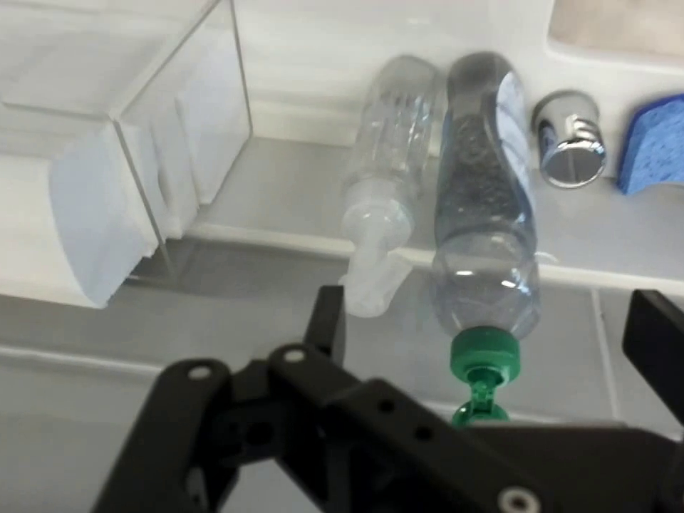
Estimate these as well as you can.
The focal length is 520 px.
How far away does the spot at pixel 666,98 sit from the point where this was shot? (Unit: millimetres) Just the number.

332

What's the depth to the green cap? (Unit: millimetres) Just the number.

216

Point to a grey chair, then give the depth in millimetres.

no grey chair visible

